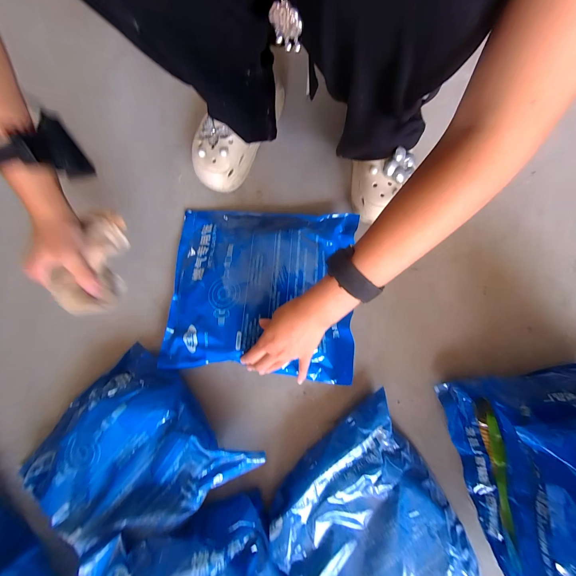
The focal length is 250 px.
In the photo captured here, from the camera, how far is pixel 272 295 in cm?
39.2

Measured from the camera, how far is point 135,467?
344mm

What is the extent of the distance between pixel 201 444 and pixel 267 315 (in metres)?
0.191

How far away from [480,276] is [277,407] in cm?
42.0

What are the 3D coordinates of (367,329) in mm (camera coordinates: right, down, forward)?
(134, 70, 420)

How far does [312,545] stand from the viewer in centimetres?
32.4

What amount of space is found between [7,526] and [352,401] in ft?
1.692

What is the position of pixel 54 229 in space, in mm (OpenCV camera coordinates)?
(-268, -67, 286)

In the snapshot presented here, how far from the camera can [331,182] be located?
18.62 inches

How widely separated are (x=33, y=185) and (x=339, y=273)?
0.343 meters

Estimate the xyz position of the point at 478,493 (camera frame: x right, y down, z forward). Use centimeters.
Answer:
(26.5, 28.6, 34.5)

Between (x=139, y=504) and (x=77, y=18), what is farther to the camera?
(x=77, y=18)

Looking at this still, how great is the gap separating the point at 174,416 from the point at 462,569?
427mm

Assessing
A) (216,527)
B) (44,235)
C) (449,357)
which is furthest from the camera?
(449,357)

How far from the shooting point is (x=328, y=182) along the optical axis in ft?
1.550

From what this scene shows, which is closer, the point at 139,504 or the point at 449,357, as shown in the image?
the point at 139,504

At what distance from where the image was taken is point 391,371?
402mm

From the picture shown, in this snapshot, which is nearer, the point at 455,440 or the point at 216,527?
the point at 216,527

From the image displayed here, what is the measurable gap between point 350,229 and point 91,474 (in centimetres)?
52.1

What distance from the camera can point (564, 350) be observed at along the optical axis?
409mm

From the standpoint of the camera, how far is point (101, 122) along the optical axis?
567 mm

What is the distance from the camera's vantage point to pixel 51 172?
0.286 m

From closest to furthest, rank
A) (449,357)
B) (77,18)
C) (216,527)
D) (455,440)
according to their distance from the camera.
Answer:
(216,527), (455,440), (449,357), (77,18)
